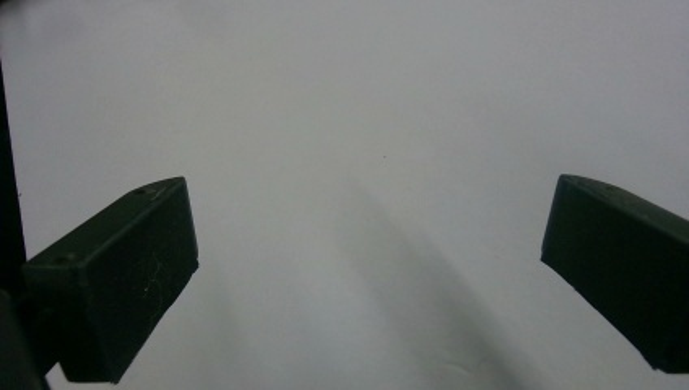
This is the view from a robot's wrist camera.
Operator: How much distance lies between point (507, 65) and the bare white table seen at (366, 147), point to point in cm? Round it.
Robot: 9
Operator: Tell me the distance from the viewpoint to the bare white table seen at (366, 147). Use cm. Round it.
Robot: 19
Operator: Which is closer: point (186, 345), point (244, 199)?
Robot: point (186, 345)
Operator: Which sits further from the lens, point (613, 77) or point (616, 255)?
Robot: point (613, 77)
Operator: which one closer to camera, point (628, 312) or point (587, 320)?
Robot: point (628, 312)
Operator: Please tell me the depth of point (507, 65) as seen from the camera. Use cm. Round it.
Robot: 20
